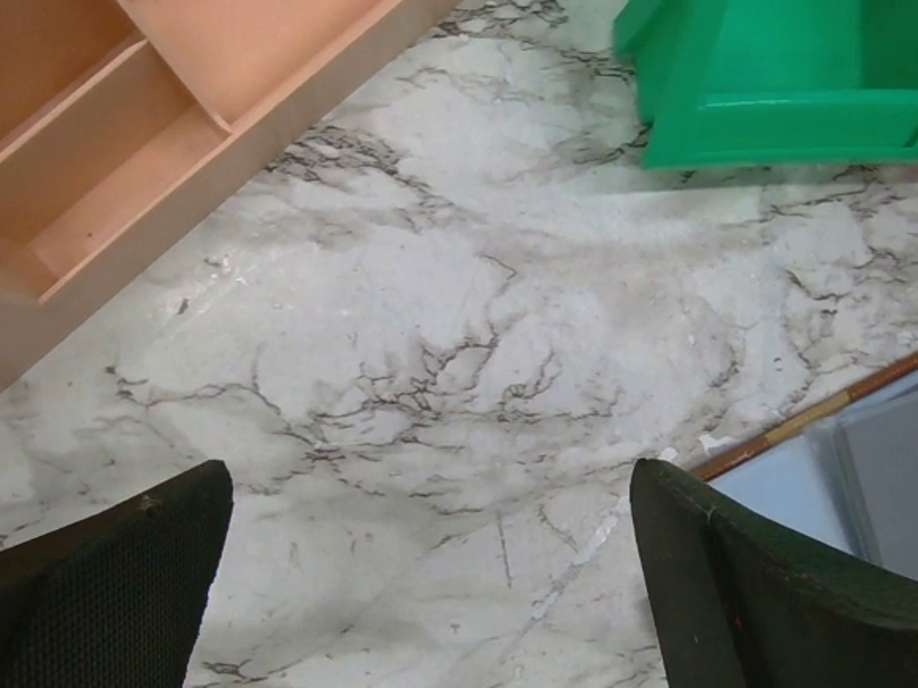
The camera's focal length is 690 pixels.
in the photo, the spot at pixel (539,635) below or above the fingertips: below
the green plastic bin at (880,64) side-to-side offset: 177 mm right
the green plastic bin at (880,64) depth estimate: 276 mm
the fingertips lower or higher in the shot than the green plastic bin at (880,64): lower
